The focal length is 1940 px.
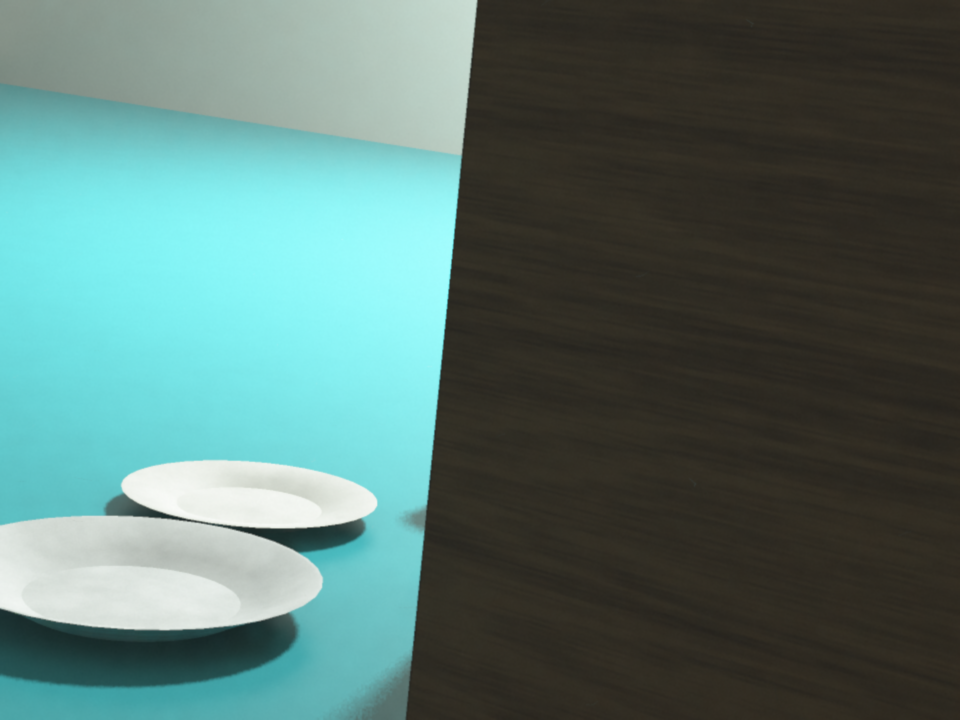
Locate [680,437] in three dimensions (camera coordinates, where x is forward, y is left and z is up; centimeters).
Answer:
(83.3, -8.6, -3.3)

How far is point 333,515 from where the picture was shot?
56.67 inches

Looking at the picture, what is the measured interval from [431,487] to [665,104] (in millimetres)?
214

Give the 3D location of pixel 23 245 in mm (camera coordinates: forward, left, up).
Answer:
(2716, 638, 160)

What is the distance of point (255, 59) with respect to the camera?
5.57 m

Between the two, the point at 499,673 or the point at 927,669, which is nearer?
the point at 927,669

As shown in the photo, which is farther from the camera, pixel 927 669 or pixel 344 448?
pixel 344 448

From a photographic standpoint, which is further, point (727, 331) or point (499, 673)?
point (499, 673)

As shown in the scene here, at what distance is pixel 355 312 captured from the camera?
2.44 metres

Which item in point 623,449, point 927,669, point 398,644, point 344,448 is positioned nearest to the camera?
point 927,669

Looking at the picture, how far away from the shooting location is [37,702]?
1.04 meters

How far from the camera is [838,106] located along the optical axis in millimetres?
780

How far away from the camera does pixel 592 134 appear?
843 mm

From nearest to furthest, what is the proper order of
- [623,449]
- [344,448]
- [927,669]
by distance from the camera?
[927,669] < [623,449] < [344,448]

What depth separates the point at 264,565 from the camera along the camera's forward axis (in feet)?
4.20

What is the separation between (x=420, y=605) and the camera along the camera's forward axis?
3.013ft

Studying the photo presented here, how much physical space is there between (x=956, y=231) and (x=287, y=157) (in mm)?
3885

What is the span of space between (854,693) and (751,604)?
0.185 ft

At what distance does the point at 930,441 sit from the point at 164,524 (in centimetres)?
68.6

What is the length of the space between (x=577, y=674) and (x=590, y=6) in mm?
296

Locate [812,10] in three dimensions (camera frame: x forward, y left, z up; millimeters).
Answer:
(782, -134, 141)

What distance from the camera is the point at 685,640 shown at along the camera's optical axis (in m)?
0.84

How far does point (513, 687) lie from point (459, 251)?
0.20 meters
